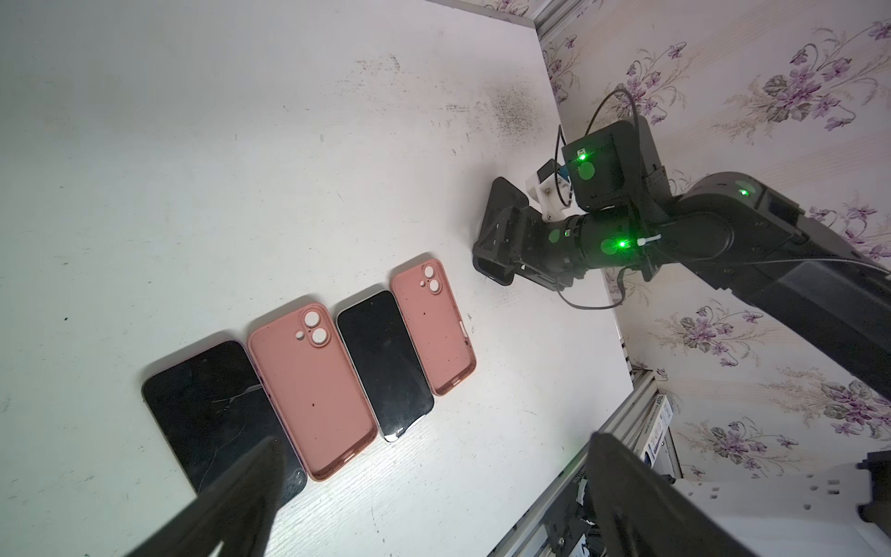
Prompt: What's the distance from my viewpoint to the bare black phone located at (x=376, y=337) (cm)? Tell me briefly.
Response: 34.5 cm from the camera.

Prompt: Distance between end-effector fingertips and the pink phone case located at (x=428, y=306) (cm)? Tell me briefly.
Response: 30.0 cm in a straight line.

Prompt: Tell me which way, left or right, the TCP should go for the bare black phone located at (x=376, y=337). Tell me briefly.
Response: Easy: left.

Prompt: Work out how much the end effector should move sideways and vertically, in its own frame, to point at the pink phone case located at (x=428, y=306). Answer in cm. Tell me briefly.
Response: It's 1.4 cm left and 12.3 cm down.

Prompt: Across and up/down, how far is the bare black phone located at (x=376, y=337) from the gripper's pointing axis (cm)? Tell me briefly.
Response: Move 7.0 cm left and 12.5 cm down.

